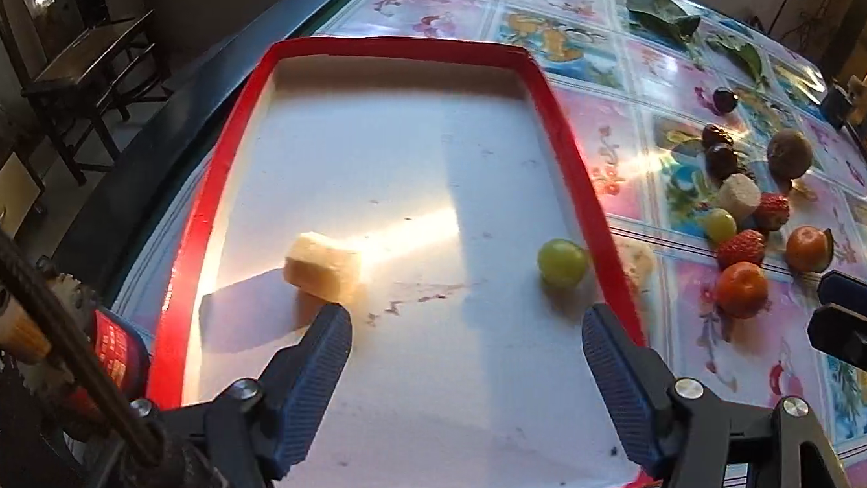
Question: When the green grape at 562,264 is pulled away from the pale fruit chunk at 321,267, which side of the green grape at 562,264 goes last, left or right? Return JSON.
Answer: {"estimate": "left"}

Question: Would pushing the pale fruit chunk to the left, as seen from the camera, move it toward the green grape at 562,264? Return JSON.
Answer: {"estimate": "no"}

